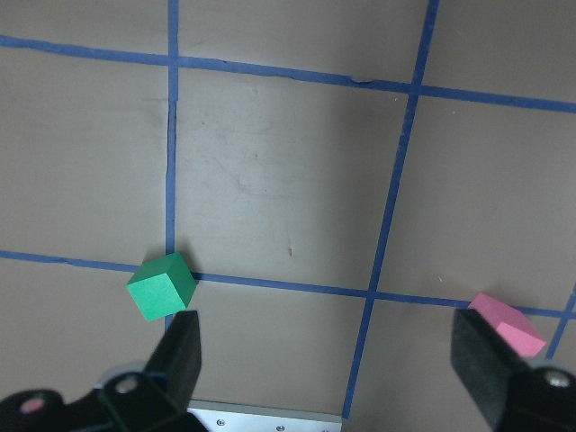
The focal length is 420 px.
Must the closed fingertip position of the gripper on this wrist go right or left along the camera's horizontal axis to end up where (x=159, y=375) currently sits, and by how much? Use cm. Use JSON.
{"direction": "left", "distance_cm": 4.6}

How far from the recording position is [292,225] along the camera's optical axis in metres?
0.470

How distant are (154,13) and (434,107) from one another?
0.934 feet

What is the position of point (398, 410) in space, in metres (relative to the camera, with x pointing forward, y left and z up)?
(0.564, -0.138, -0.263)

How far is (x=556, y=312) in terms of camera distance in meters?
0.506

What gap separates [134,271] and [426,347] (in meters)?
0.367

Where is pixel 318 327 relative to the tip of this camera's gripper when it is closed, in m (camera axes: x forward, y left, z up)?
(0.358, -0.017, -0.099)

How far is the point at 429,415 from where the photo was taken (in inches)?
22.27

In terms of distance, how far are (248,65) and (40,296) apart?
37.1 cm

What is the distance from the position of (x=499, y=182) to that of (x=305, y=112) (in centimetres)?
21.9

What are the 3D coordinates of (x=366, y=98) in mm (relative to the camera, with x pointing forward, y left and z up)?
(419, -71, 116)

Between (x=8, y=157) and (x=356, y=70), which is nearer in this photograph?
(x=356, y=70)

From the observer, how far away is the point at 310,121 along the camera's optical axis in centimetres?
42.8

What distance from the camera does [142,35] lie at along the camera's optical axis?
1.315ft

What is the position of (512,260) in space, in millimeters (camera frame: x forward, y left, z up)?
(482, -249, -52)

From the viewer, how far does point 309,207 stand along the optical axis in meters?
0.462

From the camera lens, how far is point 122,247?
48.2cm

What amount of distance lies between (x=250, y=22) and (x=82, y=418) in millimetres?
377

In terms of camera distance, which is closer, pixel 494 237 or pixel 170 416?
pixel 170 416

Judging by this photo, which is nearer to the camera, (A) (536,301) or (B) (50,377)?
(A) (536,301)

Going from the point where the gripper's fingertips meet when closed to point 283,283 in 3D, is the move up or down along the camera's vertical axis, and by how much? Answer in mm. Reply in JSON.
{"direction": "down", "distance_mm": 41}

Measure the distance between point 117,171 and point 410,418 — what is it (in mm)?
487

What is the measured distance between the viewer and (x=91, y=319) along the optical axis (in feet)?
1.700

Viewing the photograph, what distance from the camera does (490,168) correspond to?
0.444 meters

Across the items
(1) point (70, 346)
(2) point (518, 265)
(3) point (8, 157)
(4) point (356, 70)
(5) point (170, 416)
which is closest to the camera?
(5) point (170, 416)

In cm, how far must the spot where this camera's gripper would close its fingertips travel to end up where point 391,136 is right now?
31.1

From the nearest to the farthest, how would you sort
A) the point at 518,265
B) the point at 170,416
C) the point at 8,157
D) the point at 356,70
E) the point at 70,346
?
the point at 170,416 < the point at 356,70 < the point at 8,157 < the point at 518,265 < the point at 70,346
